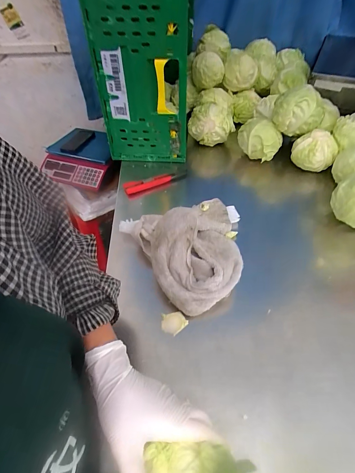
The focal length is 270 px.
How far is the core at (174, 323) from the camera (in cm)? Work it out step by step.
Endpoints: (161, 323), (188, 323)
Real size ≈ 4.6 cm
Apparent size = 188 − 161 = 27 px
Depth = focal length × real size ÷ apparent size = 270 × 4.6 ÷ 27 = 46.0 cm
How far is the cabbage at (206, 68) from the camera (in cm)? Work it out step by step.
Endpoints: (207, 51), (207, 89)
Real size ≈ 12.1 cm
Apparent size = 89 − 51 = 38 px
Depth = focal length × real size ÷ apparent size = 270 × 12.1 ÷ 38 = 86.0 cm
